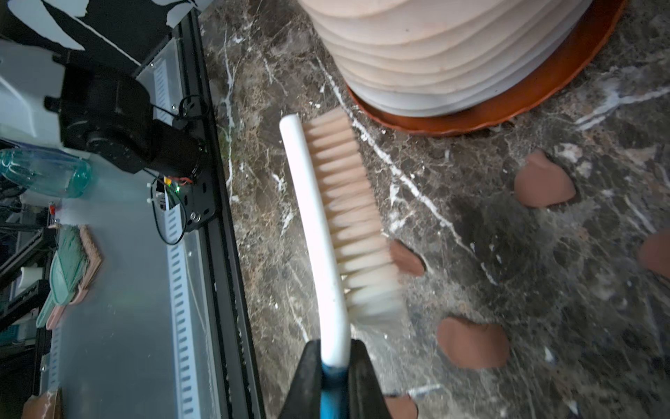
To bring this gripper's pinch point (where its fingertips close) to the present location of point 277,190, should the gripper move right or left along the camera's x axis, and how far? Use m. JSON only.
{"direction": "left", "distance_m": 0.067}

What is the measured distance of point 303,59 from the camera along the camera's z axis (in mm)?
307

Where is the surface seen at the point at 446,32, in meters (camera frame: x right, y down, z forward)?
(0.058, -0.086, 0.118)

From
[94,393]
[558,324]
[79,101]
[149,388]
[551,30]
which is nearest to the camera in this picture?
[551,30]

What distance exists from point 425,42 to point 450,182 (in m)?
0.115

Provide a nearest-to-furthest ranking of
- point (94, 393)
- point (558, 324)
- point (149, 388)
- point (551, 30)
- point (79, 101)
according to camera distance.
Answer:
point (551, 30) → point (558, 324) → point (79, 101) → point (149, 388) → point (94, 393)

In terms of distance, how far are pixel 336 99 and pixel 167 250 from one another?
1.056 ft

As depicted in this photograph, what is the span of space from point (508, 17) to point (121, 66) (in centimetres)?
69.9

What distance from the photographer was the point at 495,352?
174 mm

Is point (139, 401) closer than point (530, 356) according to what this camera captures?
No

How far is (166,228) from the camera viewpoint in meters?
0.368

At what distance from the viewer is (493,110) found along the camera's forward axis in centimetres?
18.3

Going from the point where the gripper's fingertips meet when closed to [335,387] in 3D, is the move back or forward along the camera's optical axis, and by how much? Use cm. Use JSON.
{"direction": "back", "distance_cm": 2.2}

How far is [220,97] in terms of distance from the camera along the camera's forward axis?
0.371m

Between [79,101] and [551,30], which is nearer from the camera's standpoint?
[551,30]

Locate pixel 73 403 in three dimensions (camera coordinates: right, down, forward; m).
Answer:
(-0.441, 0.297, 0.398)

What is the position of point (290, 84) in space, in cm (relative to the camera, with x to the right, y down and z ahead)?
(-5.5, -16.1, 31.0)

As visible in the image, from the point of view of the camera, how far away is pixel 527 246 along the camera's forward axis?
0.580 feet

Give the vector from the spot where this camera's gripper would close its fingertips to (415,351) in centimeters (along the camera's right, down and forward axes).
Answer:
(7.0, 5.5, 10.1)

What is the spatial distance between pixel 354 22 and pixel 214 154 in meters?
0.296

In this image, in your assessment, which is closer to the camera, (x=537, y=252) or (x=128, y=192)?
(x=537, y=252)

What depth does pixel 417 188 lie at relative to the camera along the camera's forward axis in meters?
0.218

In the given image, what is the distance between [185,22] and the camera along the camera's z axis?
459 millimetres

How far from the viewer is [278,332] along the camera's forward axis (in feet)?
0.838

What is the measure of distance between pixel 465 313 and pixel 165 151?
375 millimetres

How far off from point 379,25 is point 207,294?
328 mm

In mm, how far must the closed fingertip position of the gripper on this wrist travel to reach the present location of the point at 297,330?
167
